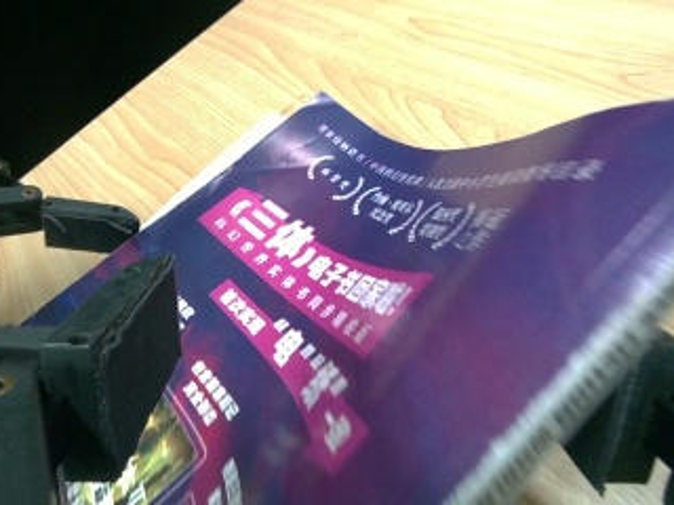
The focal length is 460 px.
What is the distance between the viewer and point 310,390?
134mm

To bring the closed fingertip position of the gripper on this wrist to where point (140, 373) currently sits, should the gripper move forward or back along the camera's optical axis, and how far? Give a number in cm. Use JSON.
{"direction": "back", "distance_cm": 3.8}

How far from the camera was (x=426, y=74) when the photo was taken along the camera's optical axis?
244 millimetres

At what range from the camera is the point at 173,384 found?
0.504ft

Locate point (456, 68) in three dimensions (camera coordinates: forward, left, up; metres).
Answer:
(0.240, -0.060, 0.095)

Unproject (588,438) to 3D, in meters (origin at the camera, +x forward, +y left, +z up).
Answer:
(0.075, -0.039, -0.029)

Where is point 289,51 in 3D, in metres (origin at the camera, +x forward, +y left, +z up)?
(0.299, 0.032, 0.133)

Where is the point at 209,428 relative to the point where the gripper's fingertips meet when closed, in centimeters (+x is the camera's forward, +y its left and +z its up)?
(2.7, 3.9, -4.9)

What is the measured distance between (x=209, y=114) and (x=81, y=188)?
0.099m

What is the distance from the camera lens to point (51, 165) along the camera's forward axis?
0.317 metres

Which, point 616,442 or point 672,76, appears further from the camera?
point 672,76

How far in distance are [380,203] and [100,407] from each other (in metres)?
0.125

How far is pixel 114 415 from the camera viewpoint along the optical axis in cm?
6.6

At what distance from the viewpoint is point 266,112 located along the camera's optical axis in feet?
0.883

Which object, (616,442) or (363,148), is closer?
(616,442)

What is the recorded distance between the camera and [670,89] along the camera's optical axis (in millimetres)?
194

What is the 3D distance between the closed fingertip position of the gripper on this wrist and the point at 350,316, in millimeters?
34

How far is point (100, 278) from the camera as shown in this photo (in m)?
0.191

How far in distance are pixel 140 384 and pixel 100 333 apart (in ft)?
0.048

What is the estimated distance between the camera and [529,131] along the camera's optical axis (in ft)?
0.668

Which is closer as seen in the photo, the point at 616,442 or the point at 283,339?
the point at 616,442

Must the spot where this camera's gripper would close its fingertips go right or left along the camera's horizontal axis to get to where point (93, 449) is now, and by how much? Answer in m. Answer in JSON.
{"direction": "left", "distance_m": 0.035}

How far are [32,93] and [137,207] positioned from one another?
1.074 metres

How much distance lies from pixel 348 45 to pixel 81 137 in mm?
208

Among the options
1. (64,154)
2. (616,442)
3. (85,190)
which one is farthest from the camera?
(64,154)

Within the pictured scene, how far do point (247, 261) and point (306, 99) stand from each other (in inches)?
5.10

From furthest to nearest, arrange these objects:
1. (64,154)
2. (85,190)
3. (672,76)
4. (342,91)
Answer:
(64,154)
(85,190)
(342,91)
(672,76)
